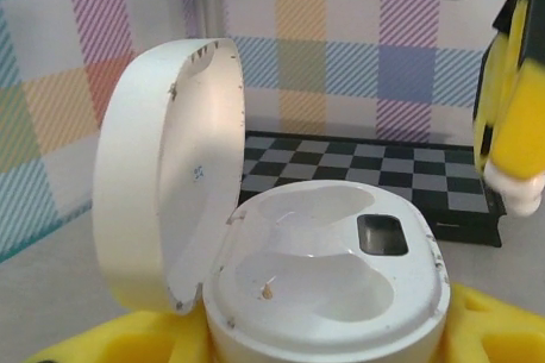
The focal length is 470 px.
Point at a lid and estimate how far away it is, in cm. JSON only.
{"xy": [168, 110], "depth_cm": 5.8}
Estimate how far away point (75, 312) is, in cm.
41.2
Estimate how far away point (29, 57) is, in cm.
51.4
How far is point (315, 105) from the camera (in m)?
0.801
